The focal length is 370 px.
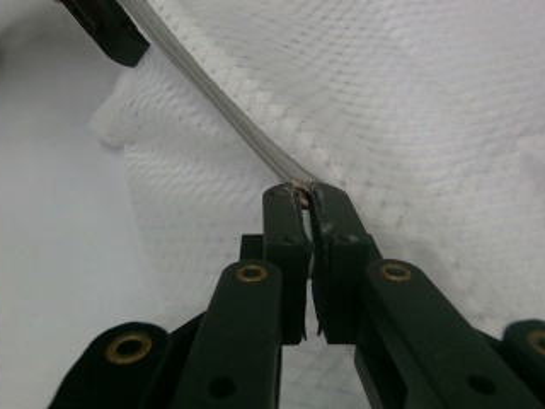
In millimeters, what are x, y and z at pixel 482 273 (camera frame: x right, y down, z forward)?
(71, 23, 122)

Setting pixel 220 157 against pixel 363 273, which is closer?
pixel 363 273

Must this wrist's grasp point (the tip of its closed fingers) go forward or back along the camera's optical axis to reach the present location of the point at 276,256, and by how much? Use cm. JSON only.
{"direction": "back", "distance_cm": 3.6}

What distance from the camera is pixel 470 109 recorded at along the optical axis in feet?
0.487

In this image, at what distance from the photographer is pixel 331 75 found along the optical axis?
0.174m

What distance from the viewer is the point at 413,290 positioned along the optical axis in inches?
2.58

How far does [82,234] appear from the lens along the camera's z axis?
190 millimetres

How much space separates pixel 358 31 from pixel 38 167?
19.8 cm

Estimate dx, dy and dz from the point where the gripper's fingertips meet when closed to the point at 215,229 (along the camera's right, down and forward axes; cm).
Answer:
(-3.6, 0.4, 4.8)

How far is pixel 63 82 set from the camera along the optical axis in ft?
0.821

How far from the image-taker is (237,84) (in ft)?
0.386

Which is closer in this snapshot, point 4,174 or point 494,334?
point 494,334

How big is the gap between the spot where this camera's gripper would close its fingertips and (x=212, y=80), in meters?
0.057

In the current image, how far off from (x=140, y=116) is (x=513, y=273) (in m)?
0.171

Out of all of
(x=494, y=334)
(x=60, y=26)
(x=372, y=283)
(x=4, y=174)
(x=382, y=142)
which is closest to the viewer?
(x=372, y=283)

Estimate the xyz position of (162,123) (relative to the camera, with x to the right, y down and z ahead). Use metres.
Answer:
(-0.051, -0.038, 0.173)

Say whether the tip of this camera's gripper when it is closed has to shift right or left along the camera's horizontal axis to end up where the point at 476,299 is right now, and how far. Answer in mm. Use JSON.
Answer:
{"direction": "right", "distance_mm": 52}

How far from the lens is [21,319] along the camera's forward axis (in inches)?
7.10

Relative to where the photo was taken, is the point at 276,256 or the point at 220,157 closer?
the point at 276,256

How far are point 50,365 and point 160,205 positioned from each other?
8.5cm

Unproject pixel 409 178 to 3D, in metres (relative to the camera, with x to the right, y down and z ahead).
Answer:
(0.053, -0.010, 0.142)

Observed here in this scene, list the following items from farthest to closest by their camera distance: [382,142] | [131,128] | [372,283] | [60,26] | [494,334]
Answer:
[60,26]
[131,128]
[382,142]
[494,334]
[372,283]

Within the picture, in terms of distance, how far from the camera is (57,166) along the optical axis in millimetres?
217

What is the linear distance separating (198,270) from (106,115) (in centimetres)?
10.4

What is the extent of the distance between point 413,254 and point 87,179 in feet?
0.571

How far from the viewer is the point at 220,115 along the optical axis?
14.0 cm

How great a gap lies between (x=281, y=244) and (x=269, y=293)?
0.044 ft
